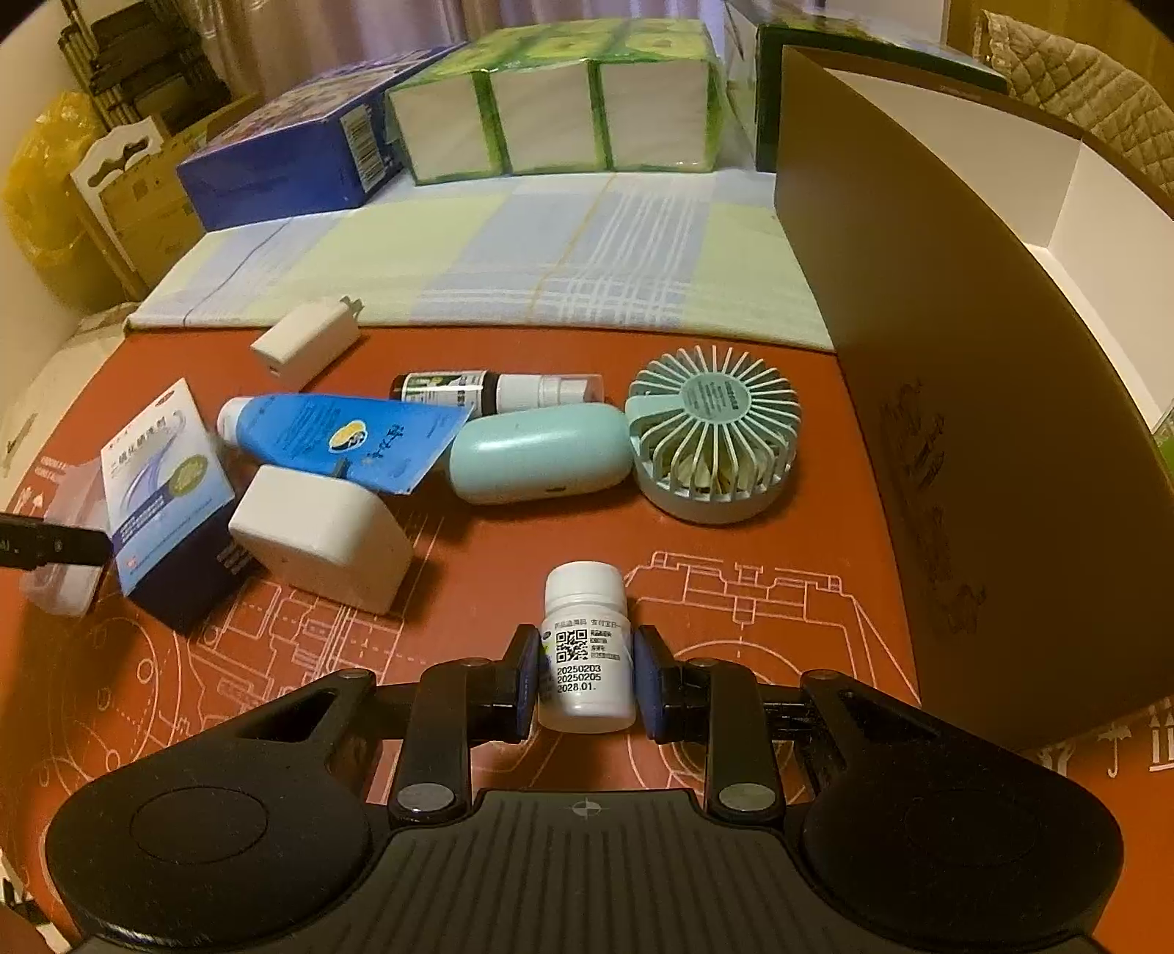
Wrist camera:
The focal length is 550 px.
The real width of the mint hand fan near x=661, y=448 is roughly 5.8 centimetres.
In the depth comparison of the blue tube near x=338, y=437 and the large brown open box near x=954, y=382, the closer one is the large brown open box.
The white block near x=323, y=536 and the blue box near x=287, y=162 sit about 40.1 centimetres from each other.
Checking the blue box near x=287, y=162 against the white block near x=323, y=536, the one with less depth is the white block.
